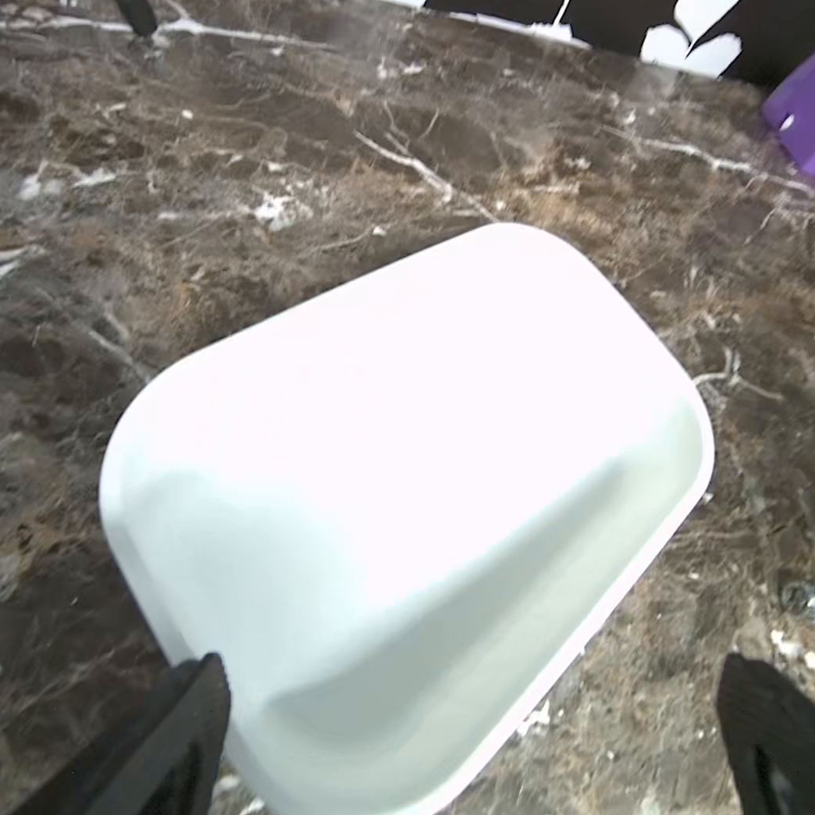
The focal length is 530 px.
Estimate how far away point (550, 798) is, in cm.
22.3
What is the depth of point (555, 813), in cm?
22.1
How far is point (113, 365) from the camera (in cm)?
24.4
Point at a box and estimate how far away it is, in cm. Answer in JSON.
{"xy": [393, 459], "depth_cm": 26.4}
